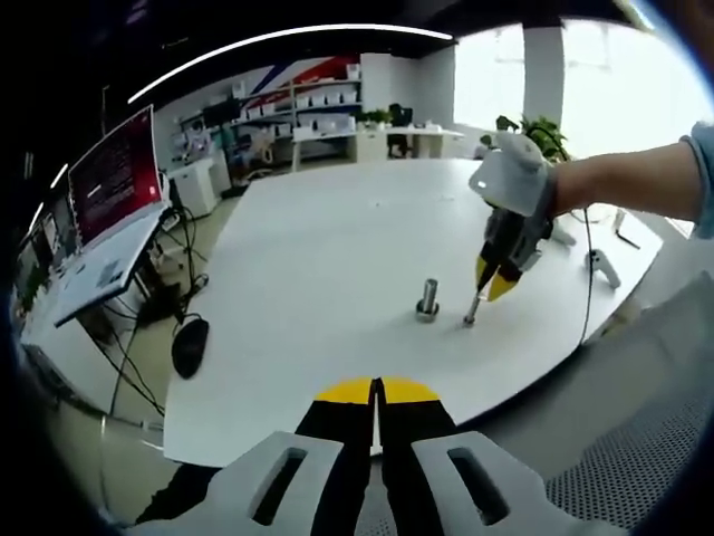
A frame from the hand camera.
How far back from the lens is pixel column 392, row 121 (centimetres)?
Approximately 326.2 centimetres.
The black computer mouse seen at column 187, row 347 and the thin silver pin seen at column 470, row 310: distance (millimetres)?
Approximately 443 millimetres.
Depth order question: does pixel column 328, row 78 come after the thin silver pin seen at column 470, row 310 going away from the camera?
Yes.
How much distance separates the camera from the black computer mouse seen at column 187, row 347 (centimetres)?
Approximately 27.4 centimetres.
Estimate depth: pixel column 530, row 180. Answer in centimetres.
Approximately 16.4 centimetres.
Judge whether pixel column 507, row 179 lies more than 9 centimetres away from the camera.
Yes.
